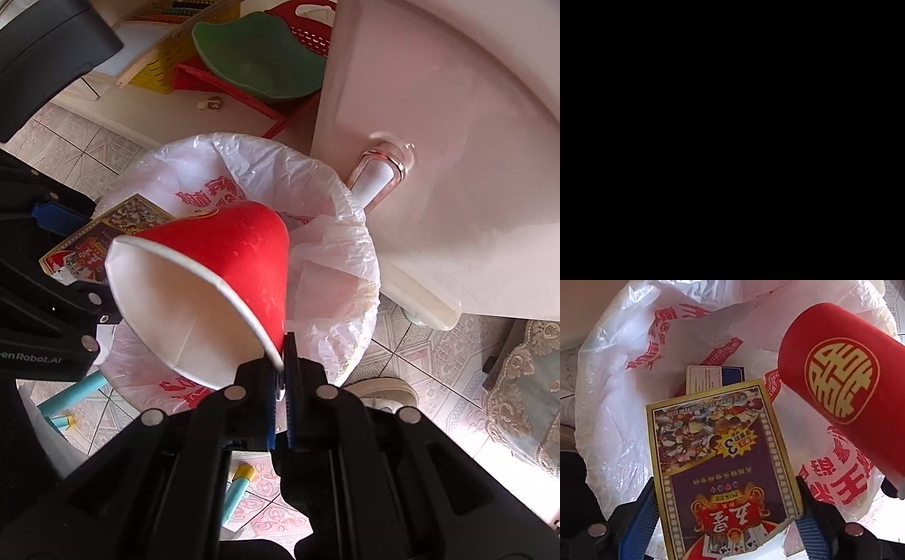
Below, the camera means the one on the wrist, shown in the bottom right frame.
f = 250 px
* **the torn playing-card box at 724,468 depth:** 10.3 centimetres
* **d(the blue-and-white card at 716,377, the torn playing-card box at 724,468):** 25.9 centimetres
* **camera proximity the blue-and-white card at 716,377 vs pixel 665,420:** pixel 665,420
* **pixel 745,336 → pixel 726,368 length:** 8.6 centimetres
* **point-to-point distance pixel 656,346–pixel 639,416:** 6.5 centimetres
